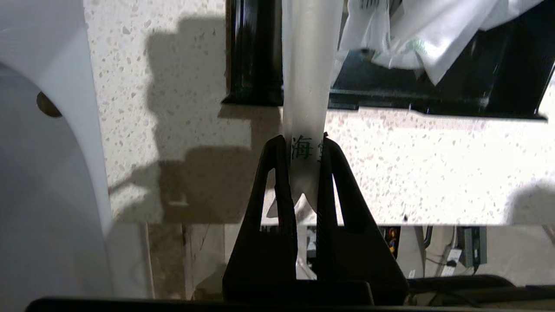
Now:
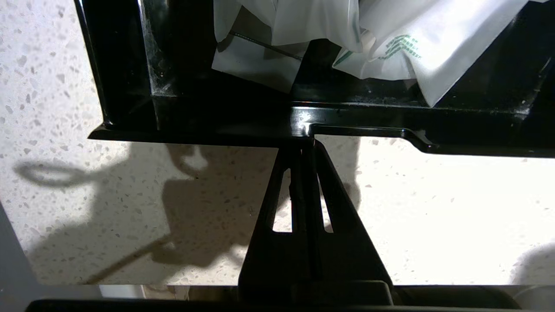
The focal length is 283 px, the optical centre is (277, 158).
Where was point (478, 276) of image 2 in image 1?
[478, 215]
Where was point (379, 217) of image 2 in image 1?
[396, 158]
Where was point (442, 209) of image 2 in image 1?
[445, 152]
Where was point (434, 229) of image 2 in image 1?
[440, 170]
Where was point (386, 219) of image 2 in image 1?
[402, 160]
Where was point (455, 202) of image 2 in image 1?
[455, 146]
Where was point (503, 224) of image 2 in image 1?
[493, 166]
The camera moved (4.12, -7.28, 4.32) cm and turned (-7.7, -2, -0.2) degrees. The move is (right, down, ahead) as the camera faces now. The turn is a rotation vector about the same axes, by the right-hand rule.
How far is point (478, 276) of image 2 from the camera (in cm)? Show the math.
Same point in image 1: (478, 215)
Lens distortion: small
Corrected for the turn = (478, 215) rotated by (7.7, 2, 0.2) degrees = (489, 178)
Disparity in y = 178 - 276 = -98 px
Pixels from centre = 178 - 158 = 20 px
Depth = (focal length * move down - pixels from centre * move ahead) / disparity = (283 * (-7.28) - 20 * 4.32) / (-98) = (-2060.24 - 86.4) / (-98) = -2146.64 / (-98) = 21.9 cm
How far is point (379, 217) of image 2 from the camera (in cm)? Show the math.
Same point in image 1: (396, 158)
Lens distortion: small
Corrected for the turn = (396, 158) rotated by (7.7, 2, 0.2) degrees = (409, 120)
Disparity in y = 120 - 217 = -97 px
Pixels from centre = 120 - 158 = -38 px
Depth = (focal length * move down - pixels from centre * move ahead) / disparity = (283 * (-7.28) - (-38) * 4.32) / (-97) = (-2060.24 - (-164.16)) / (-97) = -1896.08 / (-97) = 19.5 cm
